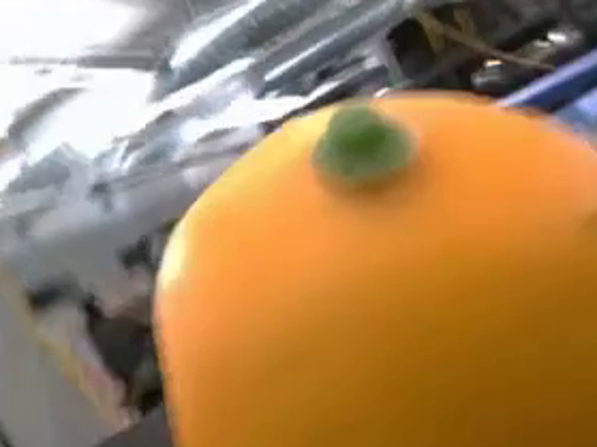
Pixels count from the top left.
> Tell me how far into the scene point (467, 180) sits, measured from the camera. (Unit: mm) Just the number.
64
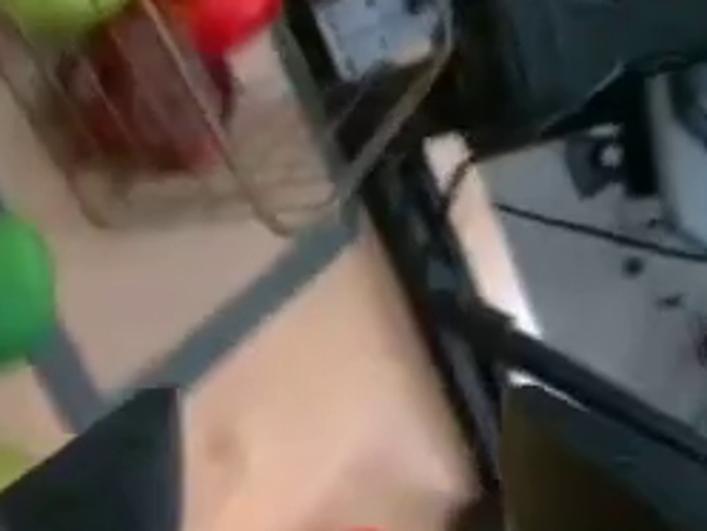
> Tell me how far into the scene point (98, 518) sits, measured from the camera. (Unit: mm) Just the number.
70
